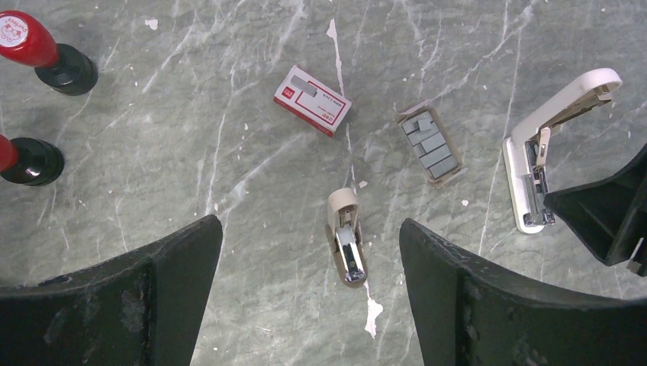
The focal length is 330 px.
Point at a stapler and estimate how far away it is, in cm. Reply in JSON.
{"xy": [342, 228], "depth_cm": 30.7}
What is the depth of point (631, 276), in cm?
36.9
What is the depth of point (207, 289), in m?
0.130
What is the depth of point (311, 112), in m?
0.318
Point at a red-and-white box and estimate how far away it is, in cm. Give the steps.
Position in the image: (304, 95)
Endpoints: (283, 82), (342, 119)
Apparent span = √((342 − 283)² + (119 − 82)²) = 70 px
Real span ≈ 6.7 cm
Distance = focal length × real span / apparent span = 330 × 6.7 / 70 = 31.6 cm
